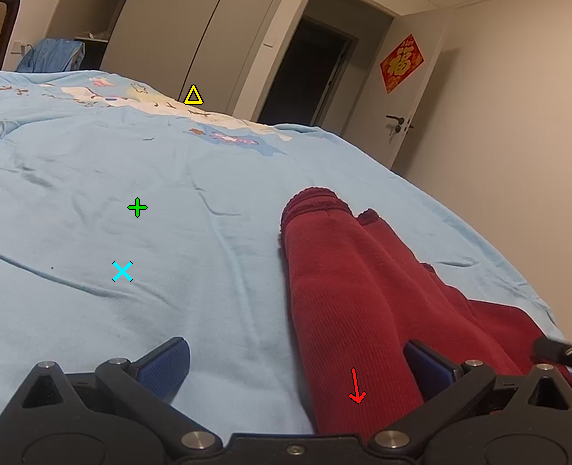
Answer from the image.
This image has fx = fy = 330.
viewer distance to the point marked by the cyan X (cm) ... 17.1
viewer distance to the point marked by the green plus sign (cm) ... 25.5
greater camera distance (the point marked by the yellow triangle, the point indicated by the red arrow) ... point marked by the yellow triangle
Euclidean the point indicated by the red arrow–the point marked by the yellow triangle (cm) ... 287.2
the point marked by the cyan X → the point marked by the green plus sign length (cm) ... 9.9
